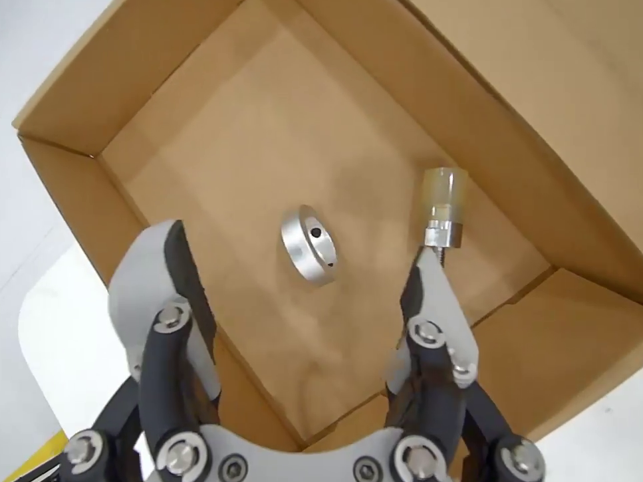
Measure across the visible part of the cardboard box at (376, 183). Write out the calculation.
True size ≈ 26.2 cm
Edges: (219, 333), (555, 14)
Size in the image = √((555 - 219)² + (333 - 14)²) = 463 px
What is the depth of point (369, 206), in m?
0.211
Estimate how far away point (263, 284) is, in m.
0.223
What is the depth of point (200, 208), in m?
0.238
